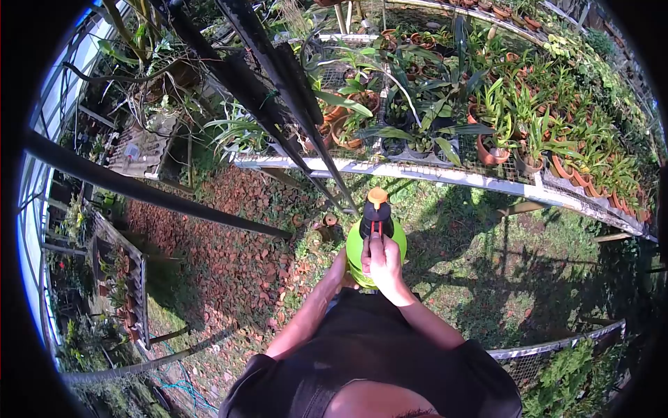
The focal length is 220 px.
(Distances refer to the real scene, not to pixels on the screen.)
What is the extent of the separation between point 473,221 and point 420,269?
1.652 feet

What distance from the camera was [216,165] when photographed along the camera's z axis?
5.409 ft

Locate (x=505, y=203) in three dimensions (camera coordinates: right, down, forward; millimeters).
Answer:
(1198, -78, 1283)

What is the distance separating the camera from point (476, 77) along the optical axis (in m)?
0.535

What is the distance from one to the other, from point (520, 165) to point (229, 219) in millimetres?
1234

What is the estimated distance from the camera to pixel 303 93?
32.0 cm

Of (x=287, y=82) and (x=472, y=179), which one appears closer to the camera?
(x=287, y=82)

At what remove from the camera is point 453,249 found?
4.313 feet

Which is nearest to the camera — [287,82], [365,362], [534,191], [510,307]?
[365,362]

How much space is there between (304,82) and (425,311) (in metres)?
0.458

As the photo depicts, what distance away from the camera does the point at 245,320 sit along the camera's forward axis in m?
1.351

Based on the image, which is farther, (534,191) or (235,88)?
(534,191)

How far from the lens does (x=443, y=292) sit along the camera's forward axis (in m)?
1.258

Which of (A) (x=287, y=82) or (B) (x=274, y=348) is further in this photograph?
(B) (x=274, y=348)

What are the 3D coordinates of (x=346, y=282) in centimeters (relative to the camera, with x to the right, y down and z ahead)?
(0.0, 18.5, 56.3)

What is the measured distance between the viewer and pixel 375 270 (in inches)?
13.49

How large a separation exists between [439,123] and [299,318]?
32.19 inches

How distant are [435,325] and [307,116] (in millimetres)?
470

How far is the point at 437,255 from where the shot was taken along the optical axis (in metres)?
1.324

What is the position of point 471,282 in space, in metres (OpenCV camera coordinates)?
(0.851, 0.470, 1.230)

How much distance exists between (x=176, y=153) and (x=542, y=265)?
3387 millimetres

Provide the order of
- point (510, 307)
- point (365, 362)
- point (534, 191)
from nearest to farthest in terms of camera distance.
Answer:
1. point (365, 362)
2. point (534, 191)
3. point (510, 307)

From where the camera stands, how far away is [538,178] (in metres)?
0.616
